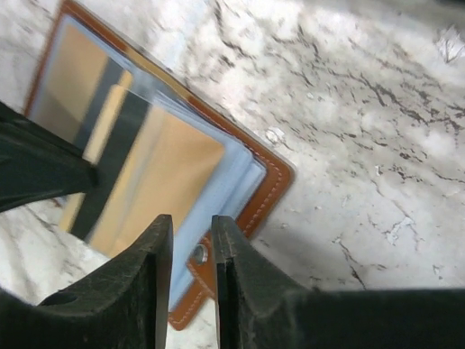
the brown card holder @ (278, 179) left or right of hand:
right
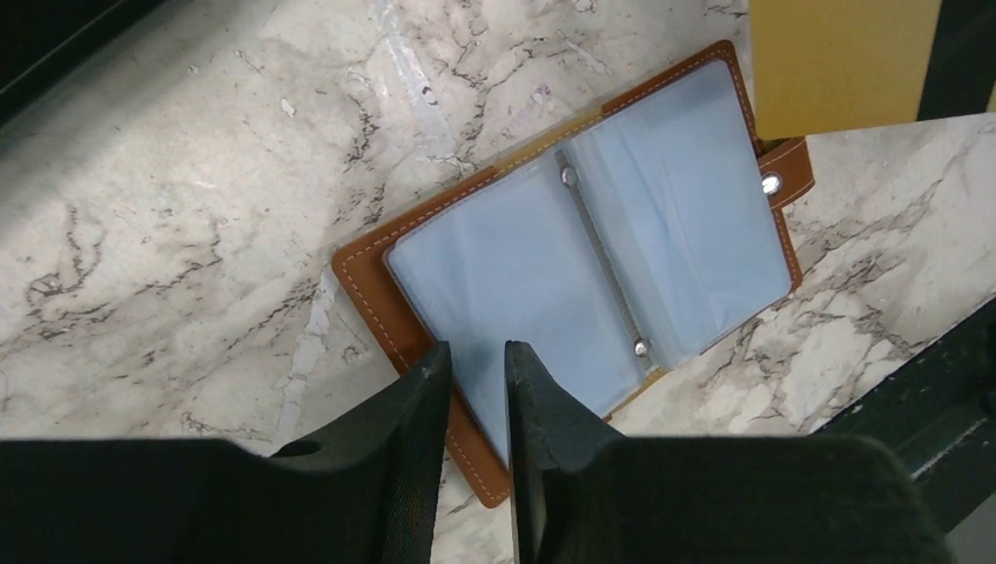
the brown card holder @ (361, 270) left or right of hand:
left
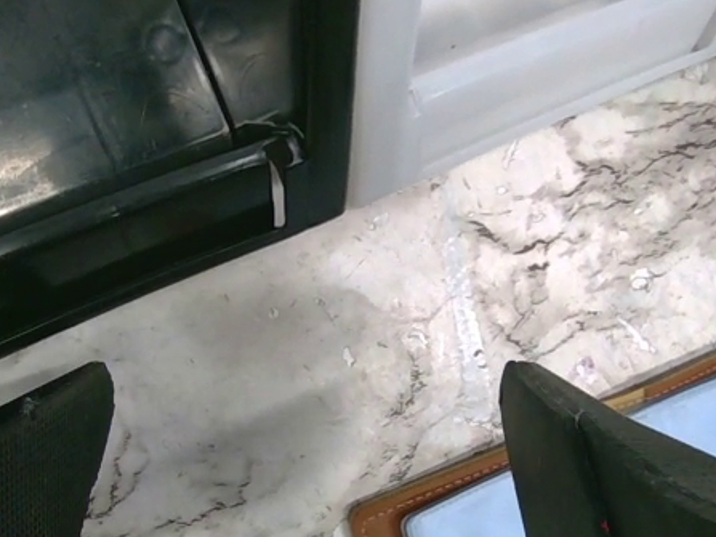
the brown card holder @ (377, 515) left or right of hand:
right
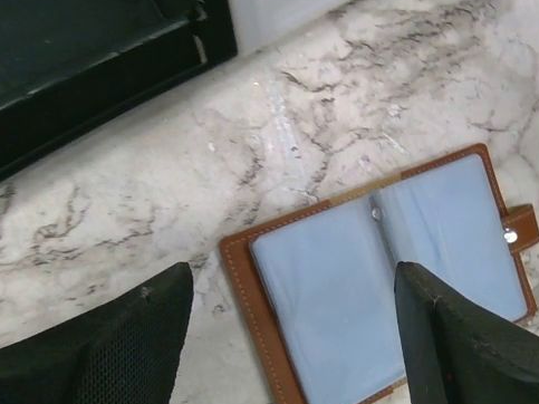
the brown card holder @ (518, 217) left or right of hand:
right
